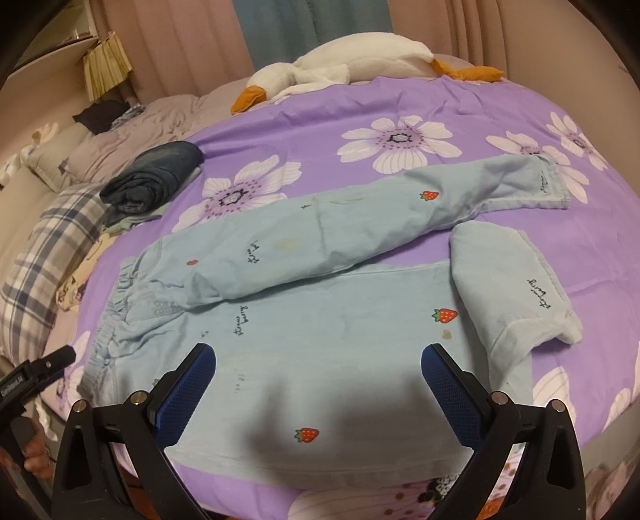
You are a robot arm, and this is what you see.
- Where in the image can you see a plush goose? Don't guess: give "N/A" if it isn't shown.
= column 339, row 68
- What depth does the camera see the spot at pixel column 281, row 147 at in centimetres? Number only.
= 47.7
